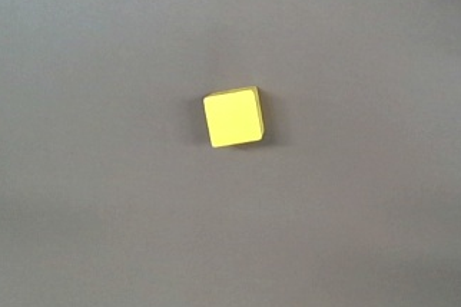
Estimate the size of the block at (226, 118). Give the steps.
Physical size ~ 5.4 cm
Endpoints: (207, 122), (262, 113)
Size in the image = sqrt((262 - 207)**2 + (122 - 113)**2) = 56 px
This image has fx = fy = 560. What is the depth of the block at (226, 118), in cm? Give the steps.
Depth = focal length * physical size / size in the image = 560 * 5.4 / 56 = 54.0 cm
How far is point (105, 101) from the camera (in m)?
0.585
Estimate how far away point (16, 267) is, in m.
0.624
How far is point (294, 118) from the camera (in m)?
0.578
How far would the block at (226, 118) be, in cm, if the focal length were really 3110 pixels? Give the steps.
Depth = focal length * physical size / size in the image = 3110 * 5.4 / 56 = 299.9 cm
